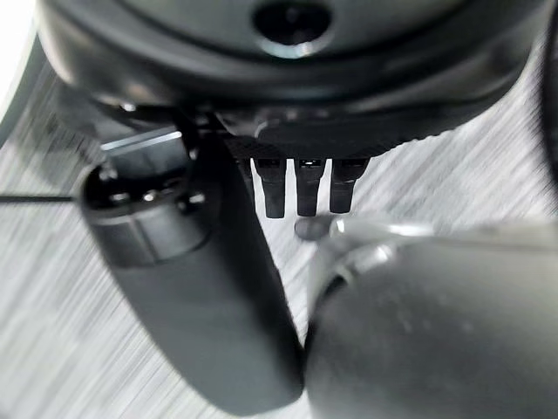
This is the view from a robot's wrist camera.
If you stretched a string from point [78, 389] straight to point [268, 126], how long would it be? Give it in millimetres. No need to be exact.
Around 934 millimetres
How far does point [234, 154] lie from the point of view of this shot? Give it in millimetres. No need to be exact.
Around 79 millimetres
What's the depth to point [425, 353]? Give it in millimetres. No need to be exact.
Around 68 millimetres
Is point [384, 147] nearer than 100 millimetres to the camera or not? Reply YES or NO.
YES
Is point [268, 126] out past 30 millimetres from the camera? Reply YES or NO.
YES
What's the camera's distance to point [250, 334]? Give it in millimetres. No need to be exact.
Around 70 millimetres
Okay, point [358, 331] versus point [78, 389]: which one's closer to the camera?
Point [358, 331]
